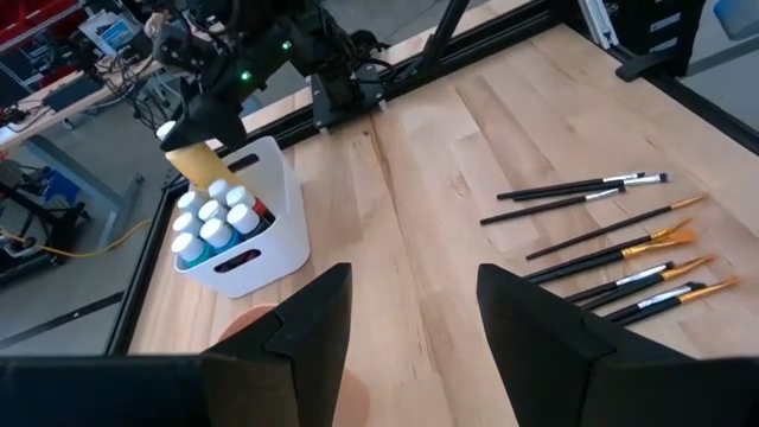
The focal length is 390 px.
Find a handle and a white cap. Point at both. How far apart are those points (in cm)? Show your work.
Handle: pixel (573, 201), depth ≈ 38.2 cm
White cap: pixel (217, 230), depth ≈ 41.3 cm
Difference across the image ≈ 37.0 cm
Depth difference = 41.3 − 38.2 = 3.1 cm
Straight-line distance = √(difference across the image² + depth difference²) = √(37.0² + 3.1²) = 37.1 cm
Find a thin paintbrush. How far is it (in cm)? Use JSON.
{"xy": [691, 201], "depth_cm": 33.9}
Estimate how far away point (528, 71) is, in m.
0.547
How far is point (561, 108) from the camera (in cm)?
47.7
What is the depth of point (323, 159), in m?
0.604
